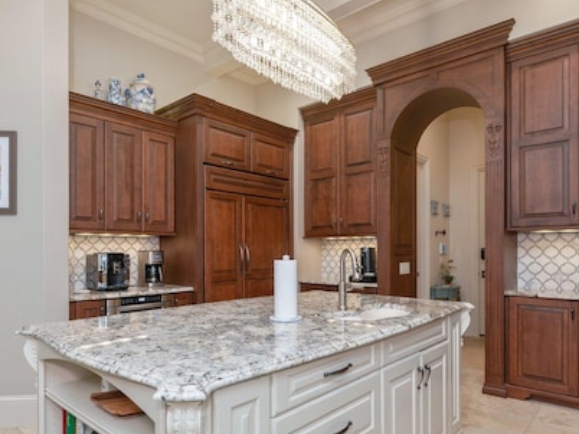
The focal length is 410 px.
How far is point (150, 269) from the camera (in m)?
4.141
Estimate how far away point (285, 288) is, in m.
1.890
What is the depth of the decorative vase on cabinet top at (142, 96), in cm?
404.3
